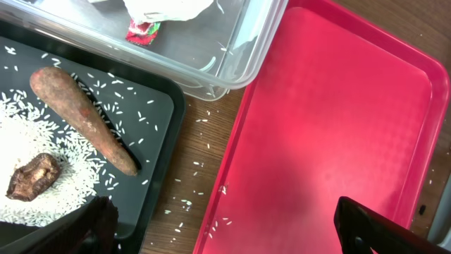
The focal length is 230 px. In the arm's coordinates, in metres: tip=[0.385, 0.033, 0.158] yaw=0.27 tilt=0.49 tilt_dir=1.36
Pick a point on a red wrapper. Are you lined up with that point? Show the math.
Red wrapper: pixel (142, 29)
Where the gripper would land: (189, 153)
Offset right in the picture ~ -0.048 m
Offset up in the picture ~ 0.126 m
Picture right, in the arm's axes = (cos(yaw), sin(yaw)) = (cos(0.27), sin(0.27)) = (0.964, 0.267)
Picture up, in the arm's axes = (-sin(yaw), cos(yaw)) = (-0.267, 0.964)
Move = offset right * picture right + offset up * picture up = -0.048 * (0.964, 0.267) + 0.126 * (-0.267, 0.964) = (-0.080, 0.109) m
Target = tip + move = (0.385, 0.033) + (-0.080, 0.109) = (0.305, 0.142) m
Length of the move = sqrt((-0.080)**2 + 0.109**2) = 0.135 m
Lined up (within 0.02 m)? 0.135 >= 0.02, so no
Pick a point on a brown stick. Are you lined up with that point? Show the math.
Brown stick: pixel (85, 120)
Where the gripper would land: (189, 153)
Offset right in the picture ~ -0.097 m
Offset up in the picture ~ 0.037 m
Picture right, in the arm's axes = (cos(yaw), sin(yaw)) = (cos(0.27), sin(0.27)) = (0.964, 0.267)
Picture up, in the arm's axes = (-sin(yaw), cos(yaw)) = (-0.267, 0.964)
Move = offset right * picture right + offset up * picture up = -0.097 * (0.964, 0.267) + 0.037 * (-0.267, 0.964) = (-0.103, 0.010) m
Target = tip + move = (0.385, 0.033) + (-0.103, 0.010) = (0.282, 0.043) m
Length of the move = sqrt((-0.103)**2 + 0.010**2) = 0.103 m
Lined up (within 0.02 m)? 0.103 >= 0.02, so no
